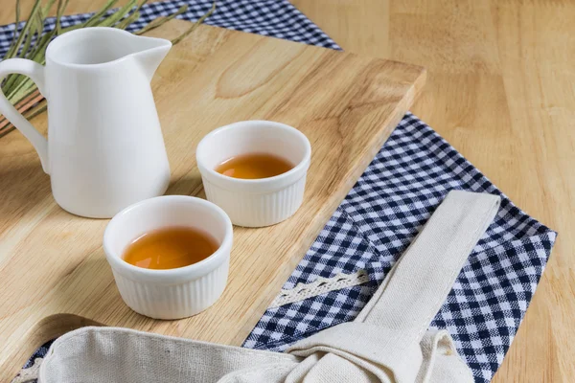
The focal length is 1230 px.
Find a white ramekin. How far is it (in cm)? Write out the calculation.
Position in the image: (170, 281)
Edge pixels: (168, 195), (171, 318)
Span in the image = √((171 − 168)² + (318 − 195)²) = 123 px
Actual span ≈ 6.2 cm
Depth = focal length × actual span ÷ span in the image = 1230 × 6.2 ÷ 123 = 62.0 cm
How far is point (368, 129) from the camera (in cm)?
77.2
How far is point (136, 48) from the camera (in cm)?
66.0
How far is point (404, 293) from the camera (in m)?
0.669
